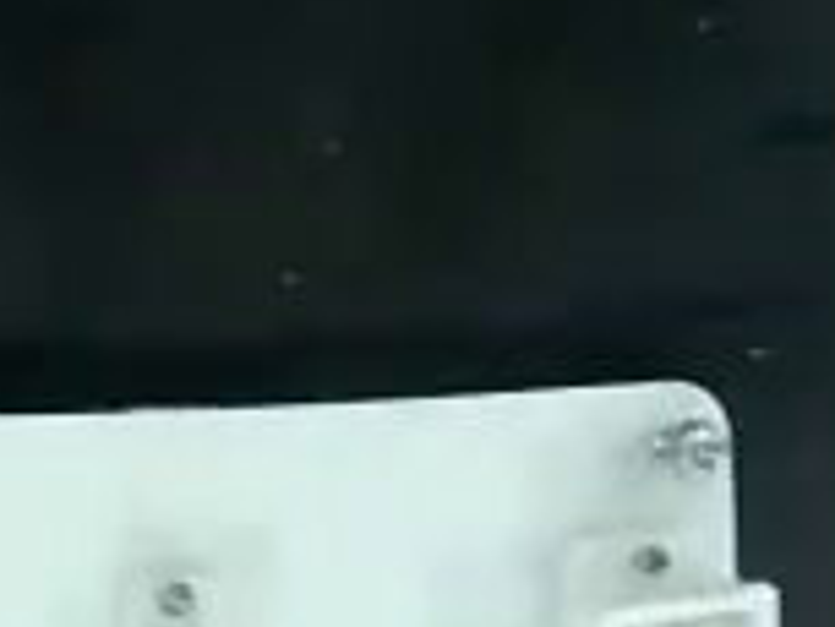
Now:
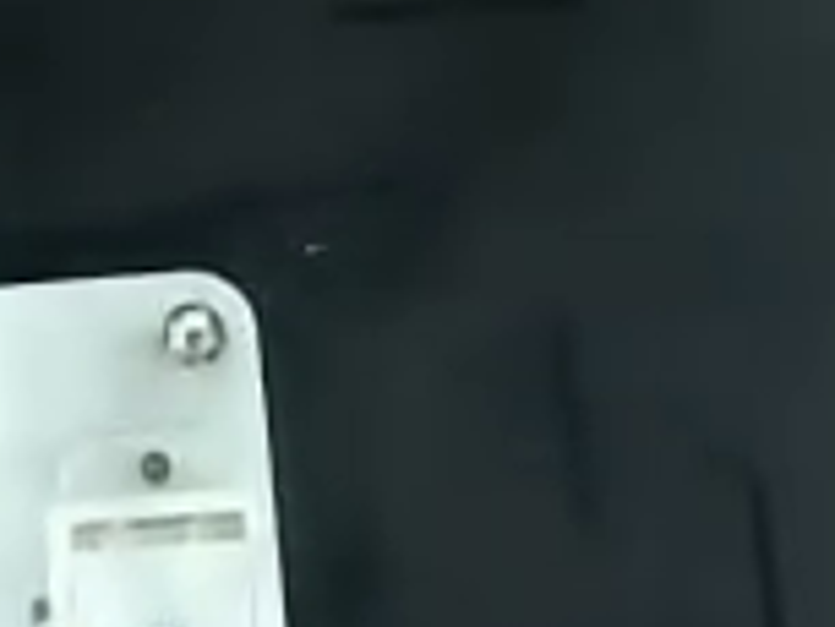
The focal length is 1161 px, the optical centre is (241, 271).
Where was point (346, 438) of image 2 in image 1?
[771, 527]
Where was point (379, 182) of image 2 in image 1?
[801, 301]
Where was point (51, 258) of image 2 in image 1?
[536, 364]
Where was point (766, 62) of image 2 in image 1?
out of view
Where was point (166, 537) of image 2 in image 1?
out of view
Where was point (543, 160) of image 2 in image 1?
out of view
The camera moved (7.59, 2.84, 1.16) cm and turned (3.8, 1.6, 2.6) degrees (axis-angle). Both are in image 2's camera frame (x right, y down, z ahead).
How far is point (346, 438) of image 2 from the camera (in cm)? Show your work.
Same point in image 1: (771, 527)
Lens distortion: too large to triangulate
Depth by eye: about 17.6 cm
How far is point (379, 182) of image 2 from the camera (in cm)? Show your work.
Same point in image 1: (801, 301)
Lens distortion: too large to triangulate
Depth by eye: about 18.6 cm
